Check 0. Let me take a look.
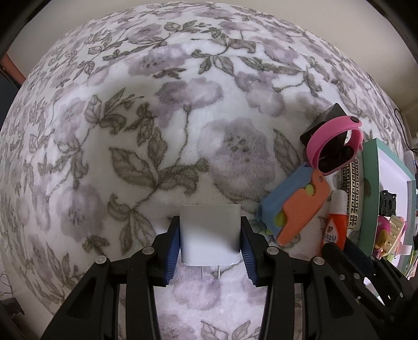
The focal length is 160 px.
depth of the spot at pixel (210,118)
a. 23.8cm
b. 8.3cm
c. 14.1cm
c
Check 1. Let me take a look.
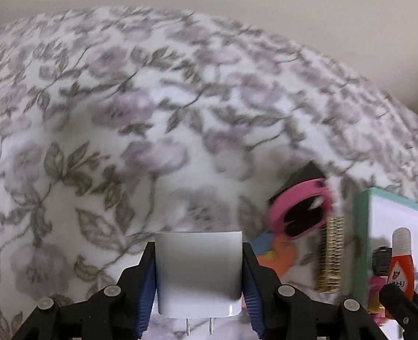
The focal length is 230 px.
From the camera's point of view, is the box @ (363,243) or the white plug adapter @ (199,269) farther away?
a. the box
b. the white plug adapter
a
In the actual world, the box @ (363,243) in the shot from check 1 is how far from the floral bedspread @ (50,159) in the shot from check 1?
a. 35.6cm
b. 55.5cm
a
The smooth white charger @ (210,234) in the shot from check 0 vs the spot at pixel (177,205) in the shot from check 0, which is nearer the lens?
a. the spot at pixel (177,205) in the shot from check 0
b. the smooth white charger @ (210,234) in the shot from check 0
b
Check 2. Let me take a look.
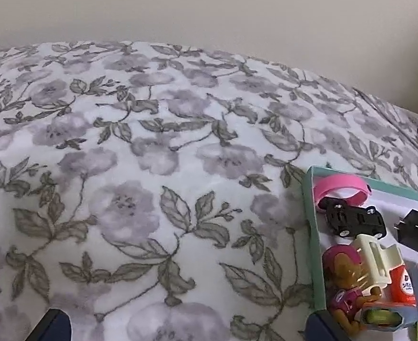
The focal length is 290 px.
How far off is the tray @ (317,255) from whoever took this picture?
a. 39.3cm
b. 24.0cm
b
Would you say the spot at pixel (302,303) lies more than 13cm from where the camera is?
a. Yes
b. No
a
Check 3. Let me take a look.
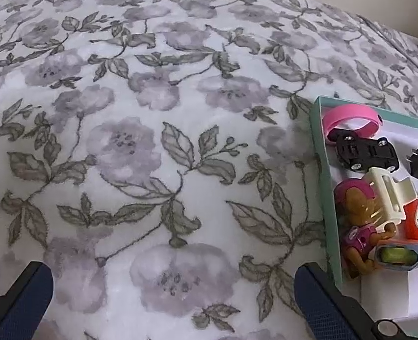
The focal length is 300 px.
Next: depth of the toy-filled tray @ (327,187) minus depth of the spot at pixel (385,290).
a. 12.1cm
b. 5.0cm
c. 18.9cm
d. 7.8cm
b
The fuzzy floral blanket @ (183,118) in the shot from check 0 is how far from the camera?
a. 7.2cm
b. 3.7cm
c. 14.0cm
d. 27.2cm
c
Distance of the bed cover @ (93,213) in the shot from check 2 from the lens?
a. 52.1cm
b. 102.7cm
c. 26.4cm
c
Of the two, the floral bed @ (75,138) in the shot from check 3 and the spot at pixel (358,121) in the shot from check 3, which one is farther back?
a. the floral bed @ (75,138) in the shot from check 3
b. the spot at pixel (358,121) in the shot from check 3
b
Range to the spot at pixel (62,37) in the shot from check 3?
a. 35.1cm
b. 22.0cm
a
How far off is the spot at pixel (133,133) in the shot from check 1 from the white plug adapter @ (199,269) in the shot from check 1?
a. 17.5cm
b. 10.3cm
a
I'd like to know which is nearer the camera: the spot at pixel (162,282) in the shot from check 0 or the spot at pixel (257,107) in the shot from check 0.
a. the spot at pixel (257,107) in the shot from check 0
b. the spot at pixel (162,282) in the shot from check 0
b
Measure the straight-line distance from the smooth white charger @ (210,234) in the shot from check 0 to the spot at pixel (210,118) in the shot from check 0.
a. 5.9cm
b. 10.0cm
b
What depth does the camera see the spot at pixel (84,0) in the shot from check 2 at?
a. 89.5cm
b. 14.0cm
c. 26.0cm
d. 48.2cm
d
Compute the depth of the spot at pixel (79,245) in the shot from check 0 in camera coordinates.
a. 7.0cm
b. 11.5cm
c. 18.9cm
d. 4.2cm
b
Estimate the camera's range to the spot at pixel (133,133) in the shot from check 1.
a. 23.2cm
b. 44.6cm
a
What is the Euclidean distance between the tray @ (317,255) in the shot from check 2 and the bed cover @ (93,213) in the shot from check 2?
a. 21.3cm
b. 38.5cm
a
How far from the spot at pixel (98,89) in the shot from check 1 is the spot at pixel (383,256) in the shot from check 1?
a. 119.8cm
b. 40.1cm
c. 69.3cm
b
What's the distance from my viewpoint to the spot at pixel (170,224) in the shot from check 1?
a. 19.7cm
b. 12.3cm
a
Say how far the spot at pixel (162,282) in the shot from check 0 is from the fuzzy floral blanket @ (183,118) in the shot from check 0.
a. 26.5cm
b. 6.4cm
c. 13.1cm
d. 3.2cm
c
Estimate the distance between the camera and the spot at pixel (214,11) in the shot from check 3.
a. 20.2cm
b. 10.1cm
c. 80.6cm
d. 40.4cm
d
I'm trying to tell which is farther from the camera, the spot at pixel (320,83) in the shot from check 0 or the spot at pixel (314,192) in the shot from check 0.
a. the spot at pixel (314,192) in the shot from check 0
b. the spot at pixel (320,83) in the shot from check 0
b
